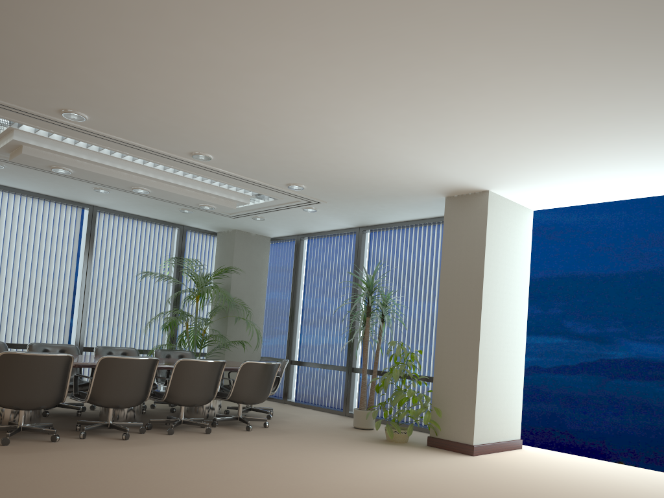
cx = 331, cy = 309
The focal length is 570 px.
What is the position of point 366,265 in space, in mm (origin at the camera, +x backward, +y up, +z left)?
(-9261, 717, -551)

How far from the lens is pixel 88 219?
29.8 ft

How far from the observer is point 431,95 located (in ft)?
14.0

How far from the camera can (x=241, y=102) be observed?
15.3 ft

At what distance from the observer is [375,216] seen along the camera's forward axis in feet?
27.5

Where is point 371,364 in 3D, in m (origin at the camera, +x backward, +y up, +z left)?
(-8.91, -0.86, -0.62)

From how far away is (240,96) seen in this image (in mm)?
4551

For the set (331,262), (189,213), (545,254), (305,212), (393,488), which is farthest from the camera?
(545,254)

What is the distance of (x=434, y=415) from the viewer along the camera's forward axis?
6859 millimetres

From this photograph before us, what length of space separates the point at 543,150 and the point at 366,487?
3.38m

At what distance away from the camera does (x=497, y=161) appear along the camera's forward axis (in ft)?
18.4

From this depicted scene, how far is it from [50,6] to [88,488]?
3136 millimetres

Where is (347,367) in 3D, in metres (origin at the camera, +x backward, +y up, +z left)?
(-9.14, -0.93, -0.24)

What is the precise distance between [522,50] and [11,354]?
478 centimetres

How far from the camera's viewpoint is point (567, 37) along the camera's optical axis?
336cm

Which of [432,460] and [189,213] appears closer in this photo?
[432,460]

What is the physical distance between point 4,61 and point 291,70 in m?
2.17

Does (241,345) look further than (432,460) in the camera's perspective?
Yes

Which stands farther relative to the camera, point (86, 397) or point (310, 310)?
point (310, 310)

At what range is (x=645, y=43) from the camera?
3362mm

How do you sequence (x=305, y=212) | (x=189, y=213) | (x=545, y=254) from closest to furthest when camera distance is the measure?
(x=305, y=212), (x=189, y=213), (x=545, y=254)

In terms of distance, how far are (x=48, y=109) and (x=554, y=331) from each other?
29476mm

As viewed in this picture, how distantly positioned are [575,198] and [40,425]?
631 centimetres
